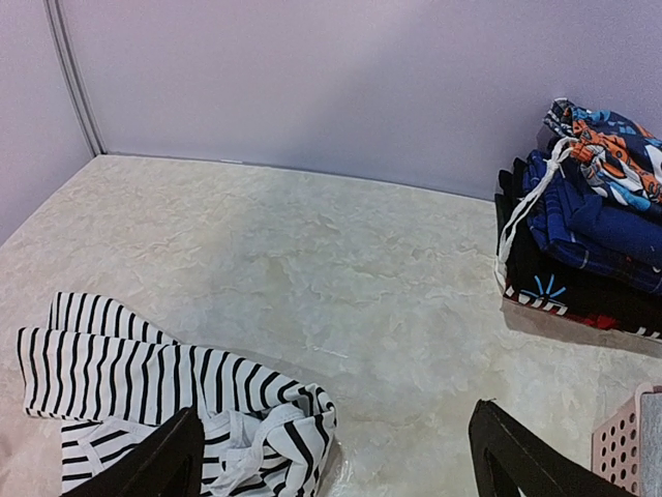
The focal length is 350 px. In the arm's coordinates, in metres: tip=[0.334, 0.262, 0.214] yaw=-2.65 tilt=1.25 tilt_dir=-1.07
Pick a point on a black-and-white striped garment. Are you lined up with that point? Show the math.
Black-and-white striped garment: pixel (101, 370)
Where the gripper would land if it went straight down: below the image
Offset right in the image ≈ -0.240 m
Offset up in the image ≈ 0.096 m
Image right, in the arm's axes = (cos(yaw), sin(yaw)) = (cos(-2.65), sin(-2.65)) = (-0.882, -0.472)
Image up, in the arm's axes = (-sin(yaw), cos(yaw)) = (0.472, -0.882)
Move = offset right × image right + offset up × image up = -0.240 × (-0.882, -0.472) + 0.096 × (0.472, -0.882) = (0.257, 0.029) m
New position = tip + move = (0.334, 0.262) + (0.257, 0.029) = (0.591, 0.291) m
Length of the move = √(0.257² + 0.029²) = 0.259 m
Lined up (within 0.02 m)? 0.259 ≥ 0.02, so no
